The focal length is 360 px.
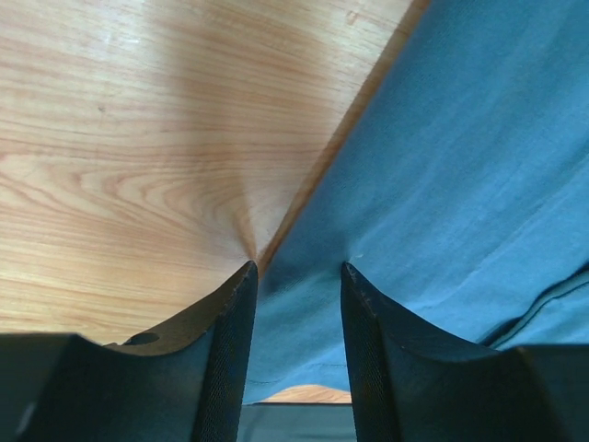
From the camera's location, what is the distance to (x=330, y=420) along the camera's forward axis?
290 mm

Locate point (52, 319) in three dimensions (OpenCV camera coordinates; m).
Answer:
(-0.112, 0.043, 0.160)

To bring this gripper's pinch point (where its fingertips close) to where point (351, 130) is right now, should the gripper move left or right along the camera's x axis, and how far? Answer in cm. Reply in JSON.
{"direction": "right", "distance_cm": 1.7}

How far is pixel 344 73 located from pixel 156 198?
7.4cm

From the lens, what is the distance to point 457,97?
11.1 centimetres

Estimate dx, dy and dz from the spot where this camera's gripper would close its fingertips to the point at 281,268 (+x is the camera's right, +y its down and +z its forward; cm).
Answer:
(-0.7, -0.1, 0.4)

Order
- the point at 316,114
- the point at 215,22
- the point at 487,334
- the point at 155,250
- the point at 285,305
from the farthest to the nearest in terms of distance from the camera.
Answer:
the point at 487,334, the point at 285,305, the point at 155,250, the point at 316,114, the point at 215,22

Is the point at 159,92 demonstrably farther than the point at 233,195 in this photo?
No

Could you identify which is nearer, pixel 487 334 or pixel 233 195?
pixel 233 195

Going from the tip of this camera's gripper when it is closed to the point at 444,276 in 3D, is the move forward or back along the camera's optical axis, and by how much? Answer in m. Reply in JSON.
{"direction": "forward", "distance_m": 0.020}

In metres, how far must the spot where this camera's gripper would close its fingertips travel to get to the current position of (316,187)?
0.039

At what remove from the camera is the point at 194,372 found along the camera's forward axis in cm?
6.1

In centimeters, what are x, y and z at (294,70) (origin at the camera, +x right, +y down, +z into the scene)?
(-0.2, -4.3, 10.1)

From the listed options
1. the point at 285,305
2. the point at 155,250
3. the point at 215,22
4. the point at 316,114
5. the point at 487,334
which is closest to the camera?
the point at 215,22

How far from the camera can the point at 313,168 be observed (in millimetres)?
125

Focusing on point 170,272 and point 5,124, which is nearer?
point 5,124

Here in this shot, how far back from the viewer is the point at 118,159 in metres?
0.112

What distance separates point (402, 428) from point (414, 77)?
0.092 m

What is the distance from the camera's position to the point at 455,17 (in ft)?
0.314

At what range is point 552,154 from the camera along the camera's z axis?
0.129m

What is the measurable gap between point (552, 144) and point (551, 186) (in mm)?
22

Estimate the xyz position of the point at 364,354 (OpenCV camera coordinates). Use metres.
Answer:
(0.016, 0.033, 0.090)

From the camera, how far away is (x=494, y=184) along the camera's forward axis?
136 millimetres

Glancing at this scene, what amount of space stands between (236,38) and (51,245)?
102 millimetres

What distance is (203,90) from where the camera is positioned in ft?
0.333

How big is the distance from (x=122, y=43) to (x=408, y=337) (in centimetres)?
9.8

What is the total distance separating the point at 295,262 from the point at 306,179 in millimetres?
40
